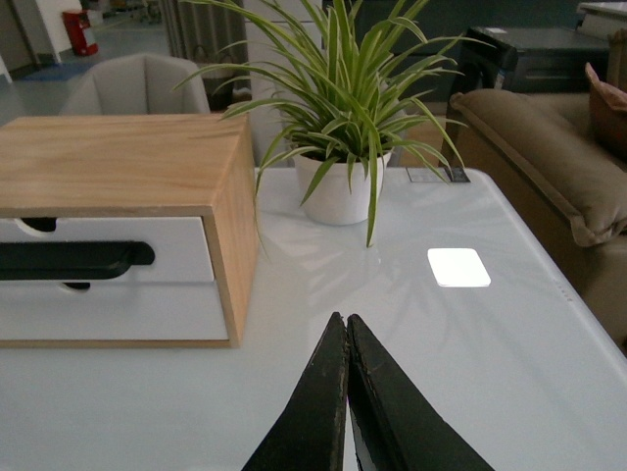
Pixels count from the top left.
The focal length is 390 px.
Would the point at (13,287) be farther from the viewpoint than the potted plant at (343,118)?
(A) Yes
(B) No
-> B
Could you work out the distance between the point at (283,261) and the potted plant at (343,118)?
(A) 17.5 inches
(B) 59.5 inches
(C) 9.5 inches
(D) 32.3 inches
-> C
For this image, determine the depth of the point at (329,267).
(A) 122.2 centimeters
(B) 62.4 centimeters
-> B
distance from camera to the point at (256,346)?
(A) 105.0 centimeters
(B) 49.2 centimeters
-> B
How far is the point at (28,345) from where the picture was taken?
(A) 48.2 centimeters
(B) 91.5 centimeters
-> A
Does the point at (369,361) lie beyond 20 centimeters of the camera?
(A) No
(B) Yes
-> A
